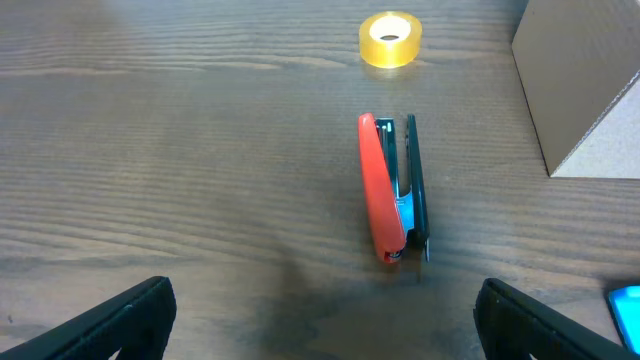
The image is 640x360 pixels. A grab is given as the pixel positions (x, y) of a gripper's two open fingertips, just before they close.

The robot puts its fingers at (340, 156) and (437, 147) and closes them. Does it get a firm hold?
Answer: Yes

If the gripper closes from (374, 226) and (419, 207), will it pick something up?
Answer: No

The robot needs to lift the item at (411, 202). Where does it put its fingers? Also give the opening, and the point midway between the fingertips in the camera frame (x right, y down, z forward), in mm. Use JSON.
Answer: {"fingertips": [[345, 186], [438, 180]], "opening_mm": 60, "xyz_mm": [45, 2, 211]}

